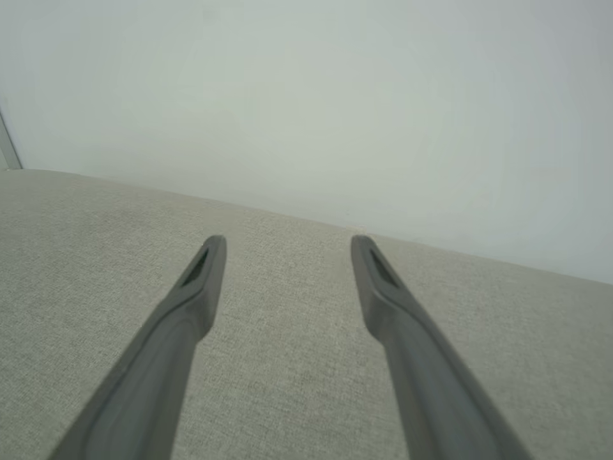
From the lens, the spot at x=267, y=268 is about 12 in away.
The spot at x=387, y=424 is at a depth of 8 in.
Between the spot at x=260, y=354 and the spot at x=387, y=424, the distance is 4 in.
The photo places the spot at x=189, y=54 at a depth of 21 in.
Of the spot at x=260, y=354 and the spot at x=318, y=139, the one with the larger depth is the spot at x=318, y=139.
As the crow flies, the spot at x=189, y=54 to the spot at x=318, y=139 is 11 in.
